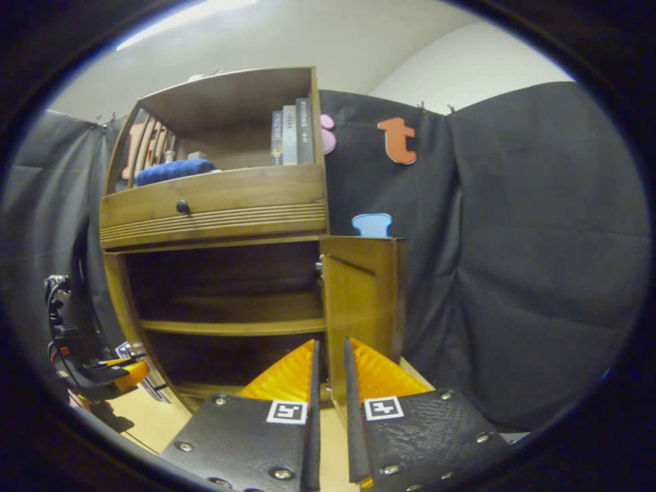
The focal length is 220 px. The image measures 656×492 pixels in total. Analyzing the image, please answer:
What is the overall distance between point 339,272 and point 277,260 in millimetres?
527

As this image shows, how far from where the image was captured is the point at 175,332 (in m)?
0.384

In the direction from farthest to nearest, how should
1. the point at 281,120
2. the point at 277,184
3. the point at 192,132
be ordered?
the point at 192,132
the point at 281,120
the point at 277,184

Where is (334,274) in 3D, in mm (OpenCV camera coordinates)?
(10, 47, 320)

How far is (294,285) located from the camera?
78.3 cm

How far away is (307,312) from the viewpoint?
0.535m

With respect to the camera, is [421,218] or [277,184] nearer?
[277,184]

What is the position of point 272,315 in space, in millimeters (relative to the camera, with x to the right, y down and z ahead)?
(-144, 203, 531)

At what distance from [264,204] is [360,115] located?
871 millimetres

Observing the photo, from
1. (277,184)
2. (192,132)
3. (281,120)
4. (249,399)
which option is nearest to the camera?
(249,399)

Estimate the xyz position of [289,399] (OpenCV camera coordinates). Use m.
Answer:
(-0.016, 0.073, 0.071)

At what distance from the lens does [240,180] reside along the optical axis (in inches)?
14.54

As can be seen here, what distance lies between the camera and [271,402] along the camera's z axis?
6.2 cm

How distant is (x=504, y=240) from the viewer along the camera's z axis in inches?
24.95

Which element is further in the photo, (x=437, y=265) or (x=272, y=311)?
(x=437, y=265)

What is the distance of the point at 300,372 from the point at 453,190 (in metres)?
1.043

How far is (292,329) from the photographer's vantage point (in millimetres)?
442

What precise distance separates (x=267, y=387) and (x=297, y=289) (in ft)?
2.306

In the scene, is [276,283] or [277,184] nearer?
[277,184]

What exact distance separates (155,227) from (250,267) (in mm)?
445

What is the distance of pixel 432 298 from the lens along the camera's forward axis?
0.879 metres

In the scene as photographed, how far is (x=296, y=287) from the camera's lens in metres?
0.782

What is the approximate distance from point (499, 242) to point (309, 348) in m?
0.855
